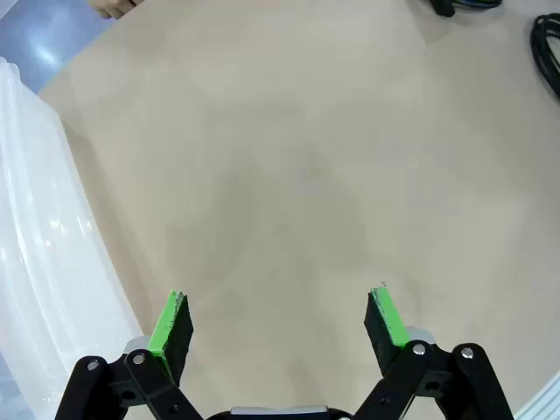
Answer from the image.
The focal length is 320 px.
distance from the translucent white bin at <34, 263> to pixel <374, 200> is roughly 24.1 centimeters
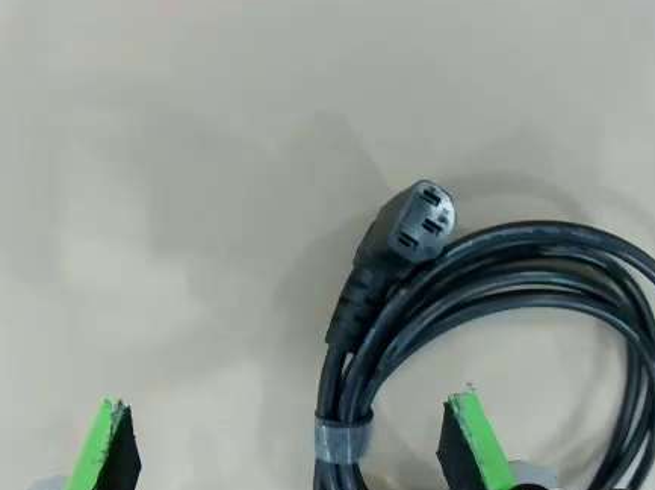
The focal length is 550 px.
distance from pixel <188, 29> to the three-hole plug at <418, 221> is roughly 10.2 centimeters
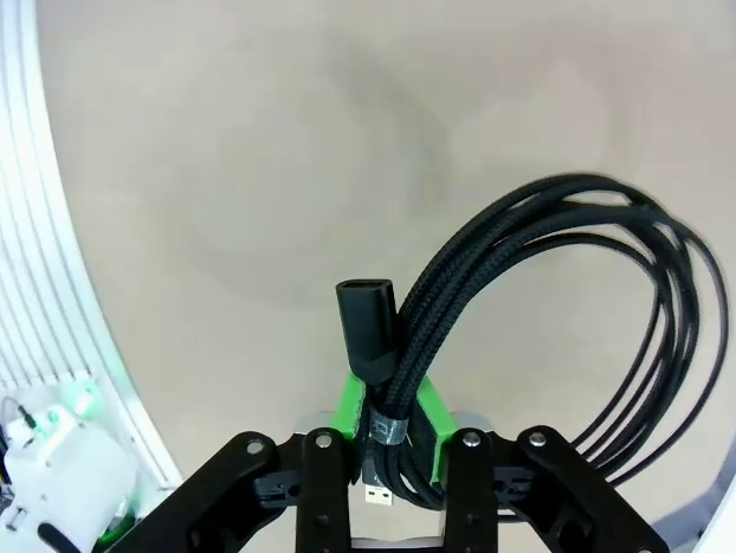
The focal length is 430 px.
distance from pixel <333, 432> to pixel <710, 149> is roughly 33.5 centimeters
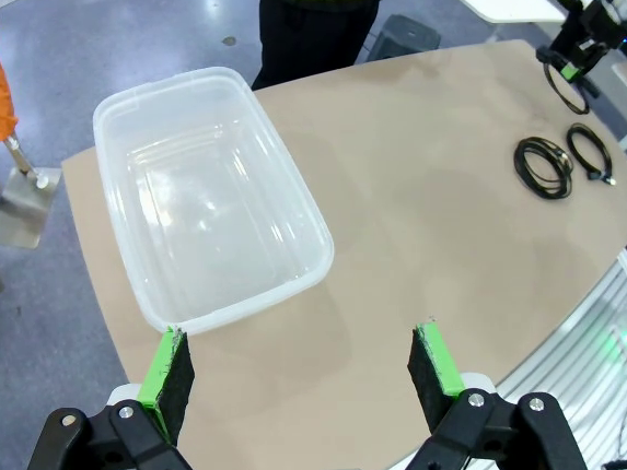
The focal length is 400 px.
distance from pixel <560, 259> to pixel <83, 94> is roughly 205.7 centimeters
